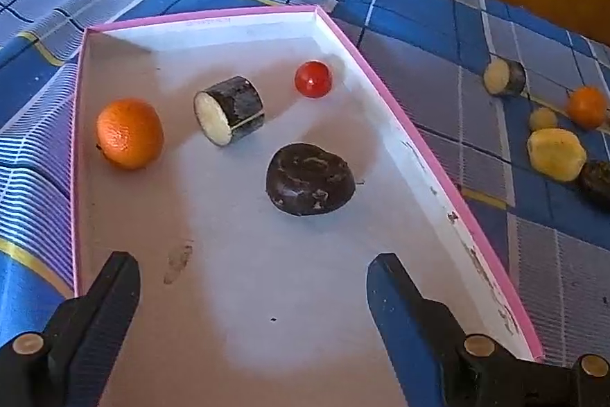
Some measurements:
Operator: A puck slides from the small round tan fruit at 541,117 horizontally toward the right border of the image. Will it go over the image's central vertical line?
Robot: no
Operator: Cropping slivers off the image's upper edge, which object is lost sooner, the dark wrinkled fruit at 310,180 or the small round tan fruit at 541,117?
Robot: the small round tan fruit
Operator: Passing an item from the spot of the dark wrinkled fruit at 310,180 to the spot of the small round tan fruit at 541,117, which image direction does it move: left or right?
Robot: right
